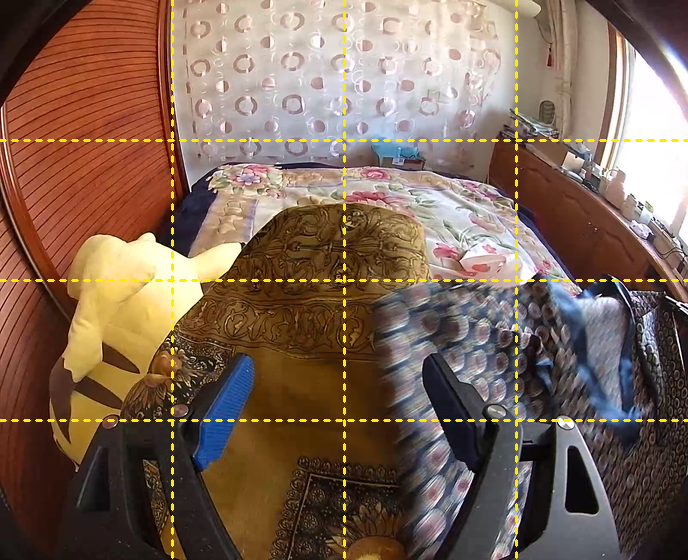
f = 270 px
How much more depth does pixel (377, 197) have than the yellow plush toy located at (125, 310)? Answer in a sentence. Pixel (377, 197) is farther by 70 centimeters.
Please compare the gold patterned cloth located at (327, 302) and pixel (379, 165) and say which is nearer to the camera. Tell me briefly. The gold patterned cloth located at (327, 302).
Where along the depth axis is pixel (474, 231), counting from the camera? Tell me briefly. About 84 centimeters.
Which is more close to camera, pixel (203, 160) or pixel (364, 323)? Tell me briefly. Pixel (364, 323), I think.
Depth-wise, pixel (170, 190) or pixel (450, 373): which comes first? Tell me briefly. Pixel (450, 373), I think.
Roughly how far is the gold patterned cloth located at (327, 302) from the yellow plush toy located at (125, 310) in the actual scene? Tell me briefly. Roughly 27 centimeters.
